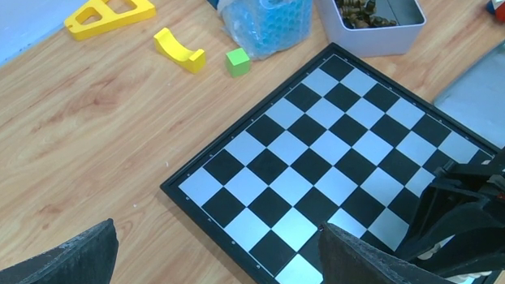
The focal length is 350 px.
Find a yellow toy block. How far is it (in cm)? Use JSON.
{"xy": [189, 58], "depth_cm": 47.3}
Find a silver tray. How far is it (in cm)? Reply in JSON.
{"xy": [497, 95], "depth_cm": 46.7}
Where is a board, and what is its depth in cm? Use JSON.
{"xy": [332, 152], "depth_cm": 40.9}
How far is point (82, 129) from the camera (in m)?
0.454
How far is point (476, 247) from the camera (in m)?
0.282
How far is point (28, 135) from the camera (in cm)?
45.1
